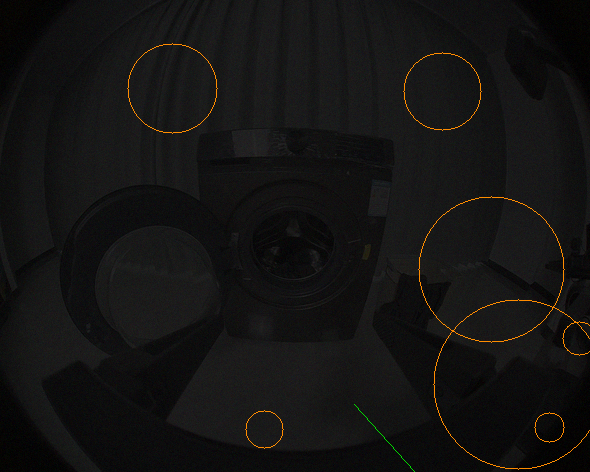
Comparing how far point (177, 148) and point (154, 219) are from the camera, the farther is point (177, 148).
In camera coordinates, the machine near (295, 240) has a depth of 84.0 centimeters.
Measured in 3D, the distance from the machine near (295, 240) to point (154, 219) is 64.7 centimeters.
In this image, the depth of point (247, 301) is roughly 58.2 centimeters.
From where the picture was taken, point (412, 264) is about 80.3 centimeters away.
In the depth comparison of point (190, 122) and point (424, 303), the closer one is point (424, 303).
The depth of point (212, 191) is 45.2 centimeters.
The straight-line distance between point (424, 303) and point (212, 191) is 97.3 centimeters.
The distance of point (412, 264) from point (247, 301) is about 91.4 centimeters.
